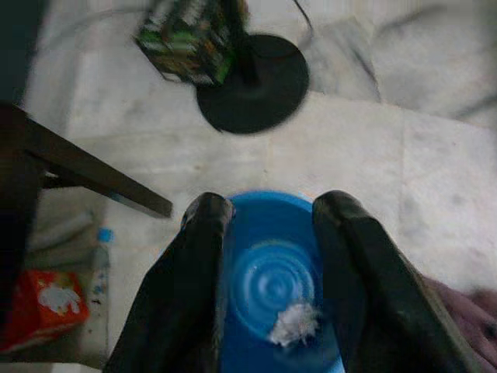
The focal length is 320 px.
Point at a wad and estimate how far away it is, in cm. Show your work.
Position in the image: (294, 322)
Edge pixels: (285, 348), (308, 302)
Span in pixels = sqrt((308 - 285)^2 + (348 - 302)^2) = 51 px
Physical span ≈ 8.8 cm
Distance from the camera = focal length * physical span / span in pixels = 320 * 8.8 / 51 = 55.2 cm
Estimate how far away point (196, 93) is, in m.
0.783
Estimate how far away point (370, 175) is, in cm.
65.7
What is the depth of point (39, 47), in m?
0.932
